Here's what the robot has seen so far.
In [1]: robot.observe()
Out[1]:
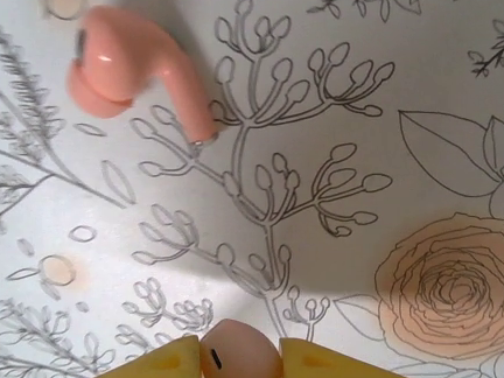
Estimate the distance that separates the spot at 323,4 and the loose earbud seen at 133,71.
3.7 centimeters

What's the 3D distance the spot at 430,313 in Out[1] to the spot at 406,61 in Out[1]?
5.8 centimeters

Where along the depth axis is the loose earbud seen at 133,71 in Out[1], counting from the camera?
8.1 centimeters

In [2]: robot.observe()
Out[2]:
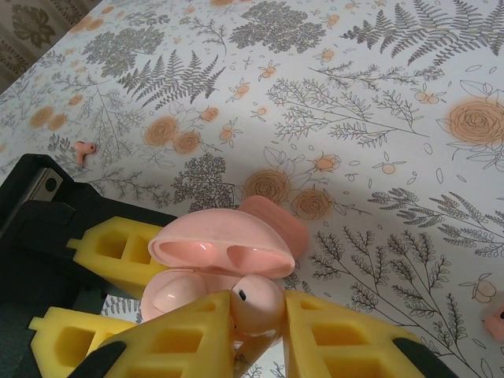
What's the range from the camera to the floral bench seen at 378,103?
26.9 centimeters

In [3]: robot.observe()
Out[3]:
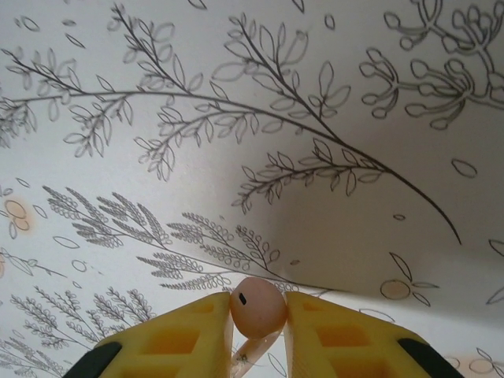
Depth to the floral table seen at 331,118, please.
7.8 centimeters

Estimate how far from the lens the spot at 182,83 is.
8.3 centimeters

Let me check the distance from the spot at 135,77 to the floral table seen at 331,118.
5.5 centimeters

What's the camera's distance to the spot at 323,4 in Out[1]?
8.5 centimeters

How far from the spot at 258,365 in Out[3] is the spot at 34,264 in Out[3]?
10.4 centimeters

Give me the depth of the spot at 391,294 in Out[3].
9.5 centimeters

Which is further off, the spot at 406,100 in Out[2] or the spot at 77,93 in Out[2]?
The spot at 77,93 in Out[2]

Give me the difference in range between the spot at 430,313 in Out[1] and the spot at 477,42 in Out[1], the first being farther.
2.2 centimeters

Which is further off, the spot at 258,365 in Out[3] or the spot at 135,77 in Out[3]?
The spot at 258,365 in Out[3]

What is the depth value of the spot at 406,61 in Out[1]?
8.7 centimeters

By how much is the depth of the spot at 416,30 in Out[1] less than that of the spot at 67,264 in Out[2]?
2.3 centimeters

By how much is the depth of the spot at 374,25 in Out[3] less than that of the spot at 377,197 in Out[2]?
16.1 centimeters

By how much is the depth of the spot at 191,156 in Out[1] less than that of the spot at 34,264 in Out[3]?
3.2 centimeters

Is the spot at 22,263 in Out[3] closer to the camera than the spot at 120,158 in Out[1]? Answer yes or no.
No

